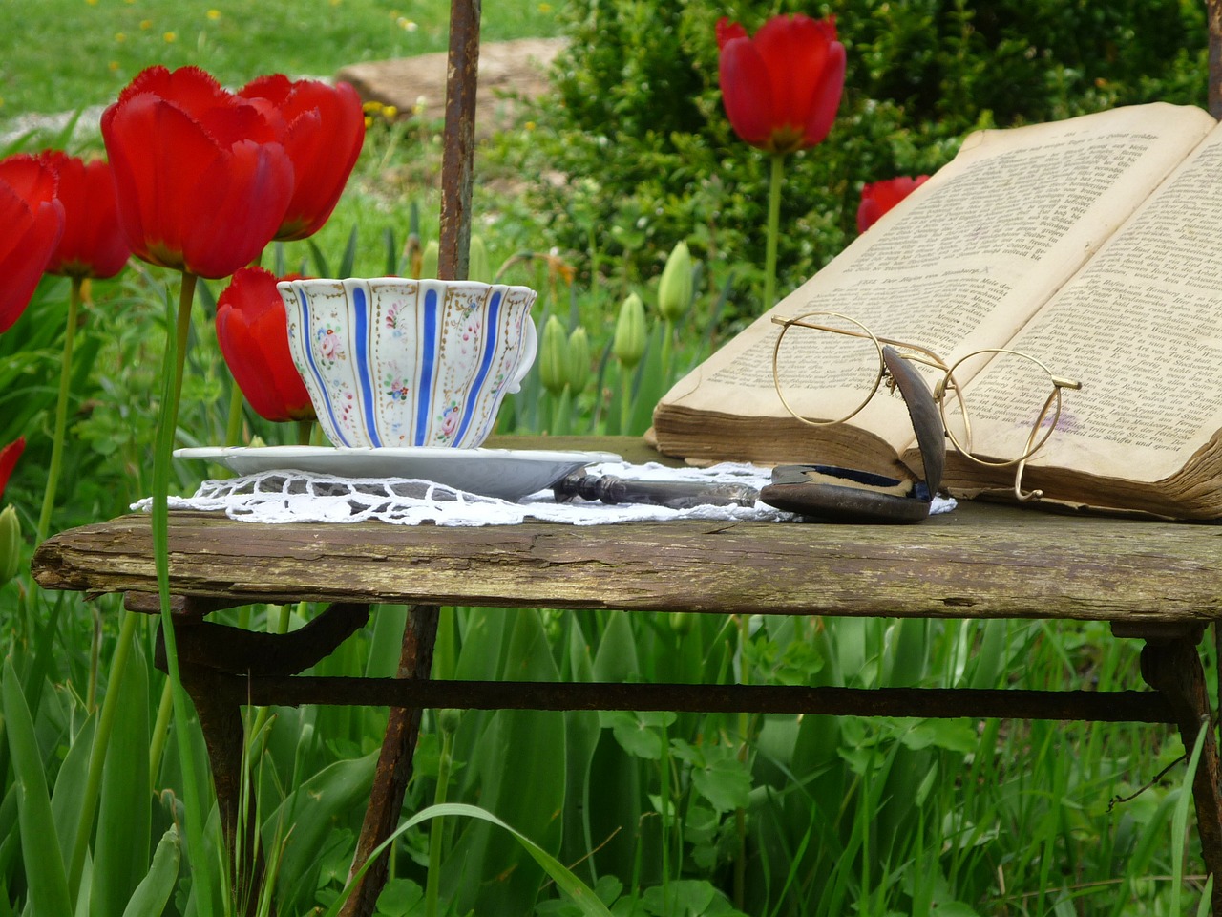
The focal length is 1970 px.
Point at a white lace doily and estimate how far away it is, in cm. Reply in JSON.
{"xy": [462, 505], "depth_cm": 59.4}
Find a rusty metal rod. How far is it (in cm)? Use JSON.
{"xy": [719, 698], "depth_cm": 64.1}
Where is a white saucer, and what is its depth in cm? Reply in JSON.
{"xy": [412, 465], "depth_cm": 62.2}
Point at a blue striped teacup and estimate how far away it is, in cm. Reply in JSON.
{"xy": [410, 356], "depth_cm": 65.9}
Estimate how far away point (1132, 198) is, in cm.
74.8
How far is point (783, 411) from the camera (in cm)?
74.1
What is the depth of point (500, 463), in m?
0.623
